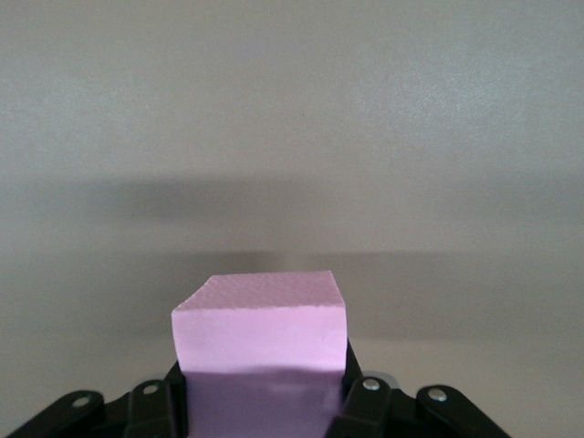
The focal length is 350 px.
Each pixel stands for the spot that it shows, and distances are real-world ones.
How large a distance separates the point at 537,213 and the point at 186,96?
25.1 cm

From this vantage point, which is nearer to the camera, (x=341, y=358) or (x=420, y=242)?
(x=341, y=358)

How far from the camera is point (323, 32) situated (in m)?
0.22

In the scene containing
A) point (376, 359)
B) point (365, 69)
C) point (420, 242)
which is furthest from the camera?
point (376, 359)

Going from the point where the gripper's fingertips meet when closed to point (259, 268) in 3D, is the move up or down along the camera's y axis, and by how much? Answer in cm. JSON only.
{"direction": "up", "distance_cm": 2.4}

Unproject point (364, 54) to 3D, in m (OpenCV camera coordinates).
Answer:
(0.045, -0.107, 0.225)

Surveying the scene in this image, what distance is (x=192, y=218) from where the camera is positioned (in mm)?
254

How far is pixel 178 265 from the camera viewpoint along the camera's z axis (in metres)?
0.26

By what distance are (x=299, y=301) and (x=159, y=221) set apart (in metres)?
0.17

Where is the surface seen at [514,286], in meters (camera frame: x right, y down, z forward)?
(0.157, 0.047, 0.249)

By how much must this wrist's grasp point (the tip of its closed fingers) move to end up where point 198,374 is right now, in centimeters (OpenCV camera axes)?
(-2.2, -0.7, -4.4)

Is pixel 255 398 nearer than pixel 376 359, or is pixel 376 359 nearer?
pixel 255 398

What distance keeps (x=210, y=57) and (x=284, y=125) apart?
2.59 inches

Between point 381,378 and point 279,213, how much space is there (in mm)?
150

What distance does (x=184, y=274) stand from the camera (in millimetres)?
263

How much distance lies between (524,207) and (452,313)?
8.9cm

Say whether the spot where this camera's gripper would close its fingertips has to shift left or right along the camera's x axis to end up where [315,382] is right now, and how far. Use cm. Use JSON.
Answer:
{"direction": "right", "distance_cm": 1.8}

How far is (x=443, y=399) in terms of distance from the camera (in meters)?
0.10

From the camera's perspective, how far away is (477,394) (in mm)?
267

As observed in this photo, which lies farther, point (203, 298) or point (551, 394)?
point (551, 394)

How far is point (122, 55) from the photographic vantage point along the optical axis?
0.770 ft

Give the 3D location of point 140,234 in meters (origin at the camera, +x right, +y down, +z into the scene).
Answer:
(-0.113, 0.010, 0.259)

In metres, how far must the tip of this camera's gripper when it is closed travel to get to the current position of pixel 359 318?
0.12

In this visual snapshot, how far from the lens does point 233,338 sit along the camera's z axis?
0.12 m

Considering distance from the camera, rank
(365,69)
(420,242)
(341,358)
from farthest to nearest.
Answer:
(420,242) → (365,69) → (341,358)

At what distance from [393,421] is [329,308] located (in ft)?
0.12

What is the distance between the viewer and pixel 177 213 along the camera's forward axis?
25.4 centimetres
